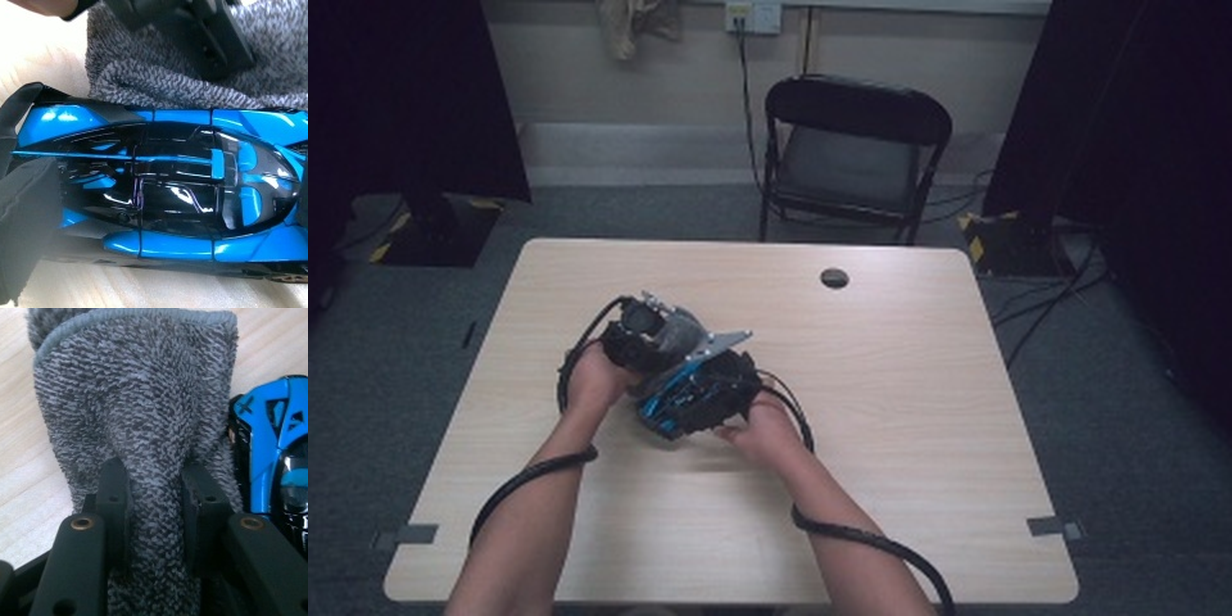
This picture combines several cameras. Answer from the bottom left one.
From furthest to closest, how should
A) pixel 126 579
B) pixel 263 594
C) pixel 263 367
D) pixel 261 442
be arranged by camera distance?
pixel 263 367 → pixel 261 442 → pixel 126 579 → pixel 263 594

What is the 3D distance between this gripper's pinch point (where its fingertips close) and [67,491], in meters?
0.041

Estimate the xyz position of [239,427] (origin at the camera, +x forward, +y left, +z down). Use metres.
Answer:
(0.105, -0.031, -0.012)

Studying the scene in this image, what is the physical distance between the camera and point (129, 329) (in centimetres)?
8.2

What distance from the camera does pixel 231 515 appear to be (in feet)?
0.238

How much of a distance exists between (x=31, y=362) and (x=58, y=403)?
0.078 meters

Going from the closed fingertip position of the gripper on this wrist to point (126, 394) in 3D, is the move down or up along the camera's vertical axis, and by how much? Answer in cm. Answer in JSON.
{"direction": "up", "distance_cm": 2.7}

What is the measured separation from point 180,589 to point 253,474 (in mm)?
53

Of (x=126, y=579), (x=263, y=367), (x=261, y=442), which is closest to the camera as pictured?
(x=126, y=579)

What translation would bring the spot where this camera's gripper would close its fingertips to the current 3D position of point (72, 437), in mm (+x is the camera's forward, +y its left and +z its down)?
(-24, 24, -16)

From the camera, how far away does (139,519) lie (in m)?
0.079

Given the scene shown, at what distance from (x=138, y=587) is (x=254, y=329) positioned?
14.4cm

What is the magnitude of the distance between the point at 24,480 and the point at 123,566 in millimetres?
79

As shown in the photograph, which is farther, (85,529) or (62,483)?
(62,483)

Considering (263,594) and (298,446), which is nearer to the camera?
(263,594)

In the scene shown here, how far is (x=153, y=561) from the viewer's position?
0.253ft

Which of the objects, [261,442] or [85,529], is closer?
[85,529]

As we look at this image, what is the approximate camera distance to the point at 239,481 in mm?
100

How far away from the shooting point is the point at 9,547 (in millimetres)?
120

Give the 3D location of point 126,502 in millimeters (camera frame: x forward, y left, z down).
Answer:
(72, 7, 10)

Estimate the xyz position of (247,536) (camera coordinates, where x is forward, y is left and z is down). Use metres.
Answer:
(0.064, -0.020, 0.017)

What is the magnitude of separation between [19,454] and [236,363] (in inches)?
4.72

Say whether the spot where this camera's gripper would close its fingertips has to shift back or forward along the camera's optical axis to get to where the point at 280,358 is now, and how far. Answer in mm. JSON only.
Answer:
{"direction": "forward", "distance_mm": 37}

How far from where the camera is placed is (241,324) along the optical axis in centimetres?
15.6

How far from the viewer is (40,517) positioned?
0.124 m

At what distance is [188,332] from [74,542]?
77 mm

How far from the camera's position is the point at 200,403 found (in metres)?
0.097
